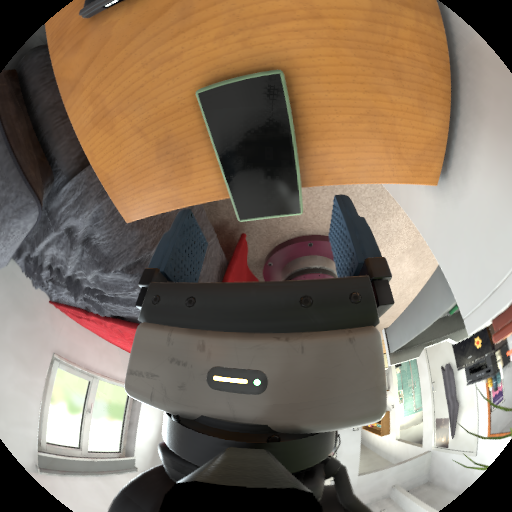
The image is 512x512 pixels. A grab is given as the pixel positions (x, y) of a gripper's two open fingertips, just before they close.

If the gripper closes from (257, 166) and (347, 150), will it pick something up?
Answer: No

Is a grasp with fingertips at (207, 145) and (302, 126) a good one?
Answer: Yes

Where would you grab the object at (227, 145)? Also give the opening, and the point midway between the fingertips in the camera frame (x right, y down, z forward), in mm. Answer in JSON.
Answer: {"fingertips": [[209, 163], [308, 146]], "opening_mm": 90, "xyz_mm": [1, -90, 148]}

